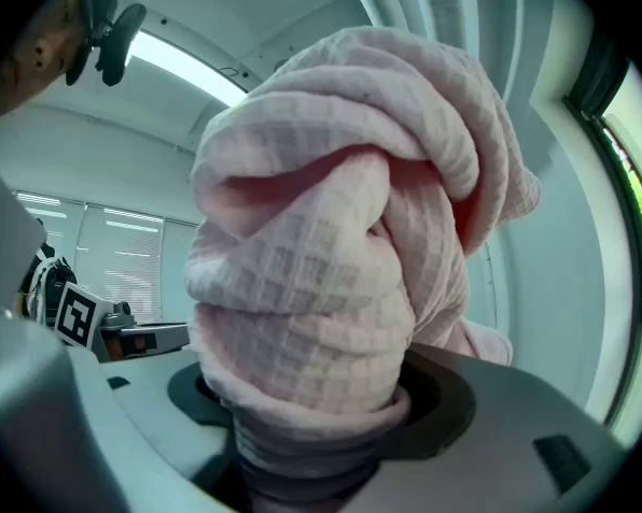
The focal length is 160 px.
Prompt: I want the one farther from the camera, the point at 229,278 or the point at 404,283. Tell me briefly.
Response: The point at 404,283, by depth.

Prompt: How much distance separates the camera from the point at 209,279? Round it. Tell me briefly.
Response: Looks like 0.06 m.

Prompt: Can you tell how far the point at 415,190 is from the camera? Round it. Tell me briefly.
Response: 0.07 m from the camera.

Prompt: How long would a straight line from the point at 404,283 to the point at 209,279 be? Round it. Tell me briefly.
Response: The distance is about 0.09 m.

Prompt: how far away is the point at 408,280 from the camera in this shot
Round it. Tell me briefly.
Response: About 0.08 m.

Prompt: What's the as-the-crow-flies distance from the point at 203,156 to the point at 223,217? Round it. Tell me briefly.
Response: approx 0.03 m

